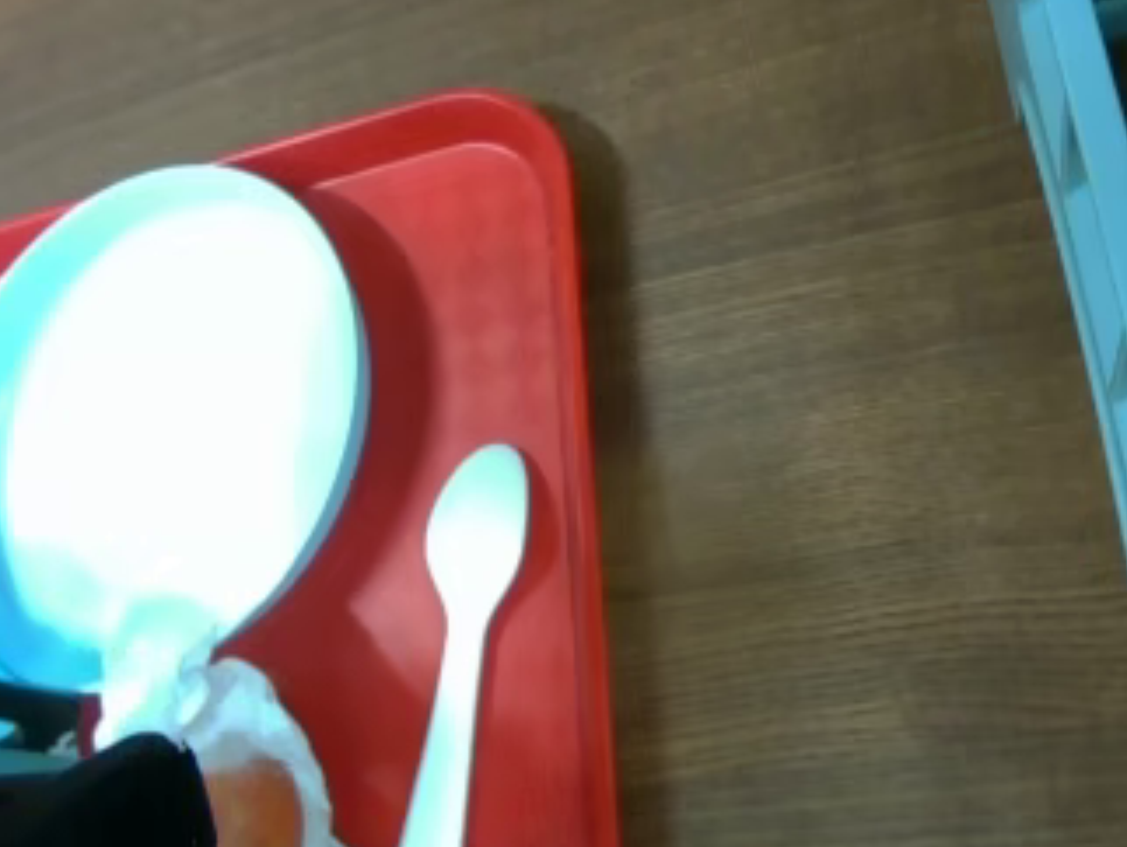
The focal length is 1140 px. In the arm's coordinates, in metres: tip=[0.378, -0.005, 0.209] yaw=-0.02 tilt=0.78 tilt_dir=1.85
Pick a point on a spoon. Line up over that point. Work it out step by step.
Spoon: pixel (474, 540)
Going straight down, the gripper lands at: (968, 755)
Offset right in the picture ~ -0.143 m
Offset up in the picture ~ 0.061 m
Picture right, in the arm's axes = (cos(yaw), sin(yaw)) = (cos(-0.02), sin(-0.02)) = (1.000, -0.020)
Picture up, in the arm's axes = (-sin(yaw), cos(yaw)) = (0.020, 1.000)
Move = offset right * picture right + offset up * picture up = -0.143 * (1.000, -0.020) + 0.061 * (0.020, 1.000) = (-0.142, 0.064) m
New position = tip + move = (0.378, -0.005) + (-0.142, 0.064) = (0.236, 0.059) m
Distance to move = sqrt((-0.142)**2 + 0.064**2) = 0.156 m
Lined up before the move (within 0.02 m)? 0.156 >= 0.02, so no
